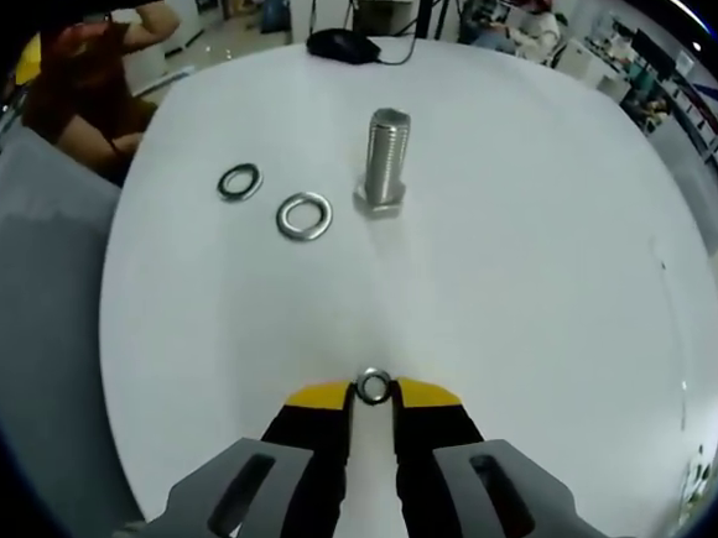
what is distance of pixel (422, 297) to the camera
~14.4 cm

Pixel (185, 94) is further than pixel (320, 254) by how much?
~8.8 cm

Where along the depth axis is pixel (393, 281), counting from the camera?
~14.7 cm

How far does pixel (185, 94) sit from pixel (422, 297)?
~38.7 cm

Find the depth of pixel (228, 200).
~16.7 cm

